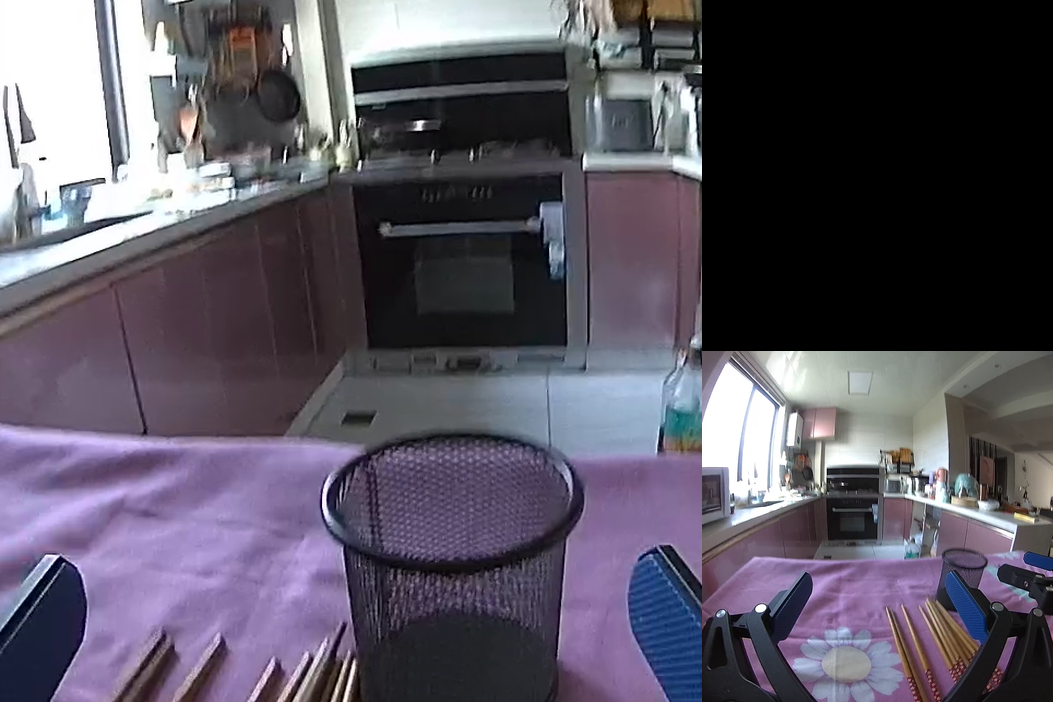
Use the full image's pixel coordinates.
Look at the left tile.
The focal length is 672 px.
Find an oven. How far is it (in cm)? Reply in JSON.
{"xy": [464, 263], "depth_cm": 236.3}
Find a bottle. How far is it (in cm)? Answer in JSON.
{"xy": [690, 407], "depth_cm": 160.6}
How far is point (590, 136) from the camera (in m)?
2.27
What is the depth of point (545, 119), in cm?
245.7
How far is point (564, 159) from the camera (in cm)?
213.6
